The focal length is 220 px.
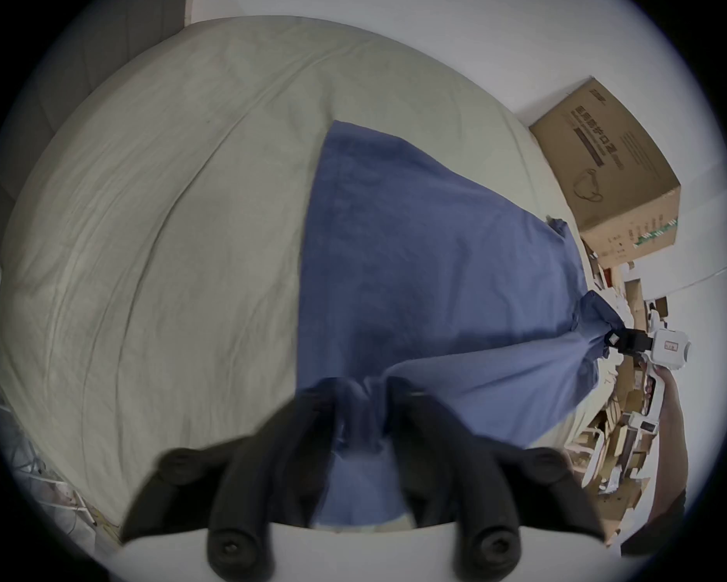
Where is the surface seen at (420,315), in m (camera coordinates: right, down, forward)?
(0.052, 0.022, 0.195)

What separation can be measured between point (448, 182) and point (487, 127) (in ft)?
1.109

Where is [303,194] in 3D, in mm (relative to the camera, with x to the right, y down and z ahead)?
(-48, -78, 163)

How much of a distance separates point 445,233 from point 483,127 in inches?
14.72

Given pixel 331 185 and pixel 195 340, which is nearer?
pixel 195 340

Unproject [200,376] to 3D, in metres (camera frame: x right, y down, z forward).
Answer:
(-0.105, 0.056, 0.111)

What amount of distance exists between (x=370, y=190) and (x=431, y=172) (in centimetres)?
9.0

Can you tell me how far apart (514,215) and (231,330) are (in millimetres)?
372

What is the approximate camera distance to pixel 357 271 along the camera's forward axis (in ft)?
0.572

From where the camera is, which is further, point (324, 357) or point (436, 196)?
point (436, 196)

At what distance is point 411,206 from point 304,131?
0.436ft

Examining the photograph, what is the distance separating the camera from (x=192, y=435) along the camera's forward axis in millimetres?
97

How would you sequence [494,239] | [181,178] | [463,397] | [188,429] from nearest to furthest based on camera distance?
[188,429]
[181,178]
[463,397]
[494,239]

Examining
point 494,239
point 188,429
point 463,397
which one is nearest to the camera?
point 188,429

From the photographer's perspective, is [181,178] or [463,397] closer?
[181,178]

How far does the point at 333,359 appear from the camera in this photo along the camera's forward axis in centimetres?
14.7

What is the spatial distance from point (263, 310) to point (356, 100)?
283 mm

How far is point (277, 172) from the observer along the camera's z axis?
160 mm

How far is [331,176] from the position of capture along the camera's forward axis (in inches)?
6.89

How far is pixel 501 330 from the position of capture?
227 millimetres

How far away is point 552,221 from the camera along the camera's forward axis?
35.1 cm

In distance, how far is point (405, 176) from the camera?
8.16 inches

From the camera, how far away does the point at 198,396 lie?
10.7cm
